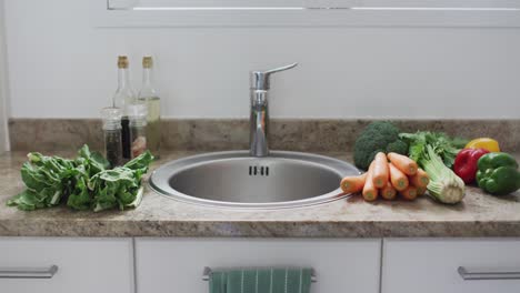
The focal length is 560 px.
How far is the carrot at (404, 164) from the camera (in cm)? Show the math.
Edges: (389, 152), (416, 172)
Actual size: about 8.0 cm
Size in the image = sqrt((416 - 389)^2 + (172 - 152)^2) = 34 px
Depth = focal length * actual size / size in the image = 560 * 8.0 / 34 = 131.8 cm
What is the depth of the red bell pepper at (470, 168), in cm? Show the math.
Edges: (482, 148), (466, 184)
Actual size: about 10.3 cm
Size in the image = sqrt((482 - 466)^2 + (184 - 148)^2) = 39 px
Depth = focal length * actual size / size in the image = 560 * 10.3 / 39 = 147.9 cm
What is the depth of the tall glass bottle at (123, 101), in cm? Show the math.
Edges: (124, 55), (124, 161)
Actual size: about 33.6 cm
Size in the image = 161 - 55 = 106 px
Depth = focal length * actual size / size in the image = 560 * 33.6 / 106 = 177.5 cm
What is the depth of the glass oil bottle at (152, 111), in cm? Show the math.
Edges: (142, 59), (158, 153)
Actual size: about 30.3 cm
Size in the image = sqrt((158 - 142)^2 + (153 - 59)^2) = 95 px
Depth = focal length * actual size / size in the image = 560 * 30.3 / 95 = 178.6 cm
